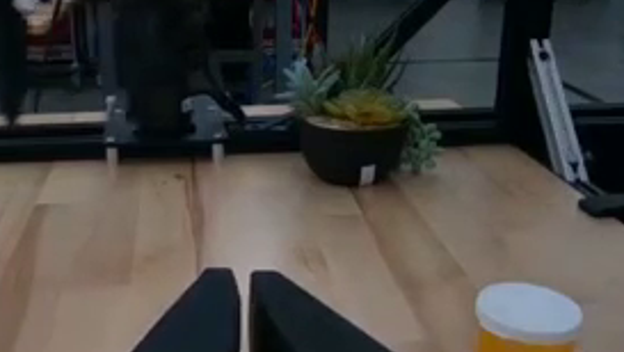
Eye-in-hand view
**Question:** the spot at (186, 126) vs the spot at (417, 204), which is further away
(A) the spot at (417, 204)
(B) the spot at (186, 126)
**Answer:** (B)

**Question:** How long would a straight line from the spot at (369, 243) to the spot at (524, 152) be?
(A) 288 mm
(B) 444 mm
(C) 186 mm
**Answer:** (A)

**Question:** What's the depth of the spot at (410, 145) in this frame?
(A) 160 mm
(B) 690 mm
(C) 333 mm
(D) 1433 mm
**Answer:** (B)

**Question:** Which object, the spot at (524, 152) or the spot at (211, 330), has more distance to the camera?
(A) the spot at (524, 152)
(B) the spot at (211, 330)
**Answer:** (A)

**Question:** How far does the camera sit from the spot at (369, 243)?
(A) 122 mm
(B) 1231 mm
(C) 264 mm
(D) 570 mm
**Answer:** (D)

